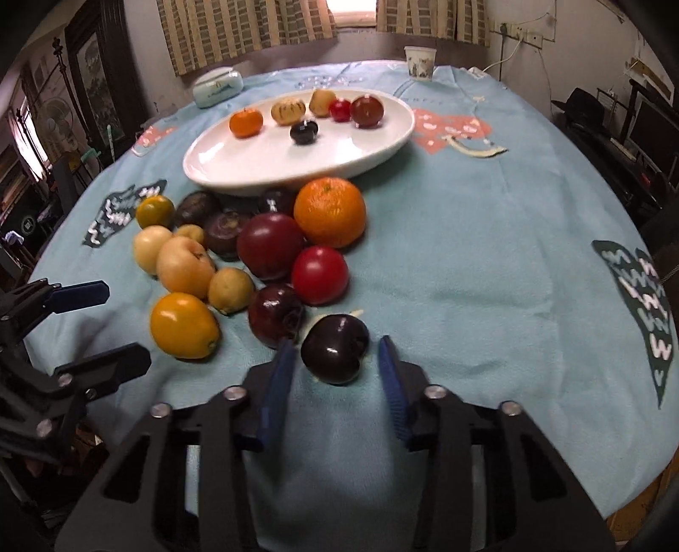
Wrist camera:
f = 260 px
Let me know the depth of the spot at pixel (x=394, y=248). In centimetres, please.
17

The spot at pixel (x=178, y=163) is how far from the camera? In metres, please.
0.30

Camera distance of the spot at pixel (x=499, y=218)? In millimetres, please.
170

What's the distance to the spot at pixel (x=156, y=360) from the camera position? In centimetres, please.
13

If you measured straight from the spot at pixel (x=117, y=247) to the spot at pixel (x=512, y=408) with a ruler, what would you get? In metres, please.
0.34

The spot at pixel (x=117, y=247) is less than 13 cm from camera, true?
no

